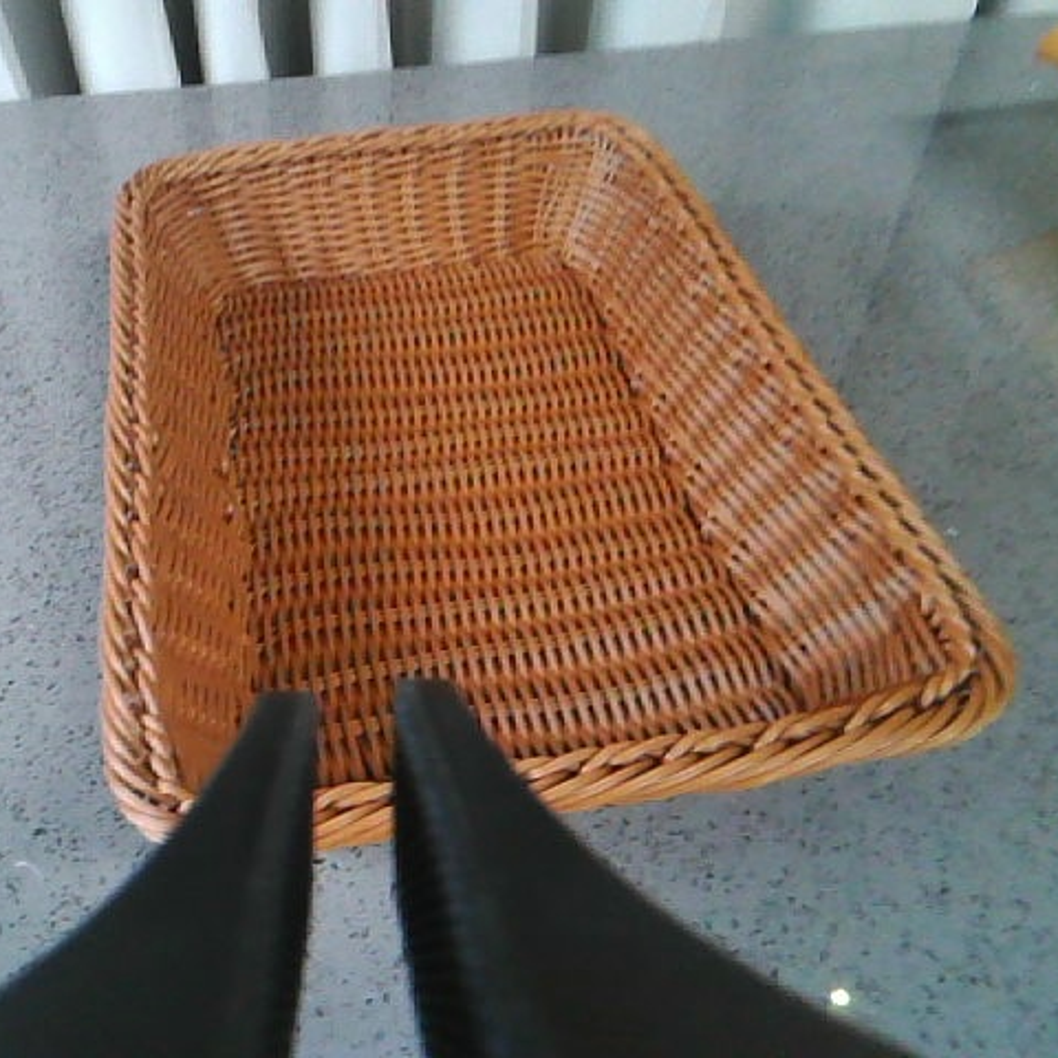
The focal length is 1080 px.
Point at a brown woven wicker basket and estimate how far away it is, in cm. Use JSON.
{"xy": [470, 417], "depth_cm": 44.0}
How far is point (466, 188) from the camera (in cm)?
50.5
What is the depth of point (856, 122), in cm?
62.4
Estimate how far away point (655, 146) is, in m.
0.479
